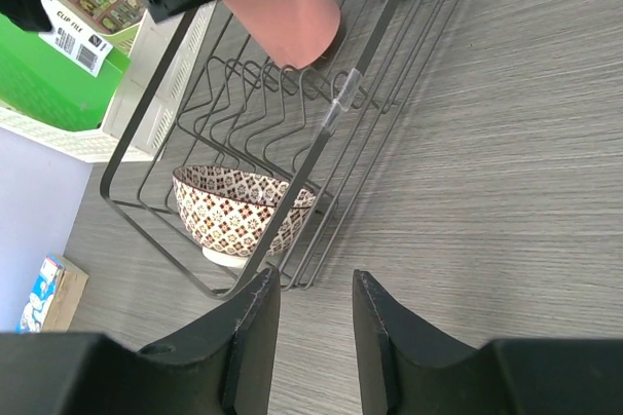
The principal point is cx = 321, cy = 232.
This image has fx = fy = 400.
**Question:** Give the 3D coordinates of the pink cup relative to the camera origin, in metres, with the axis convention x right, y down, z forward.
**Answer:** [-0.025, -0.193, 0.366]

